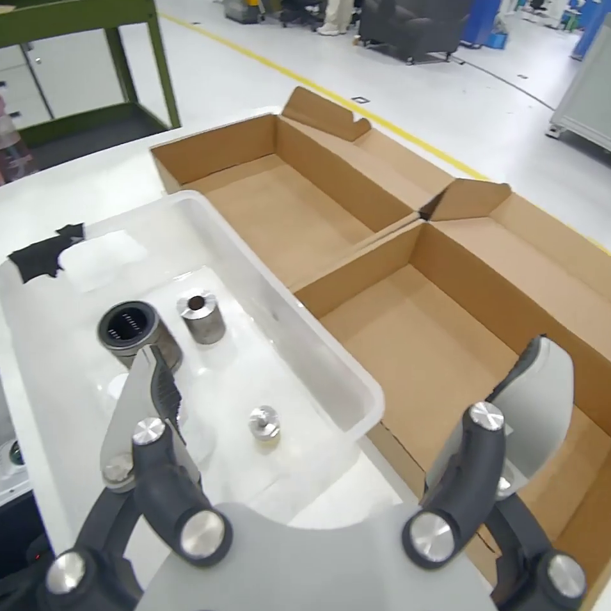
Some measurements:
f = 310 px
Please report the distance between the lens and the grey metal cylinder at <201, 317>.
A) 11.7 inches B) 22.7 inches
A)
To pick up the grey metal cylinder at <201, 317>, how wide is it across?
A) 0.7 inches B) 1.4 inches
B)
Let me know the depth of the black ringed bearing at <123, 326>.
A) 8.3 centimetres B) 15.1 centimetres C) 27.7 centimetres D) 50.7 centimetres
C)
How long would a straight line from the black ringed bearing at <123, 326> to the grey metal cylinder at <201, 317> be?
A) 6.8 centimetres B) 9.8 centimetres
A)
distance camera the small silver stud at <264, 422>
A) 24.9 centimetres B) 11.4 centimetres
A)
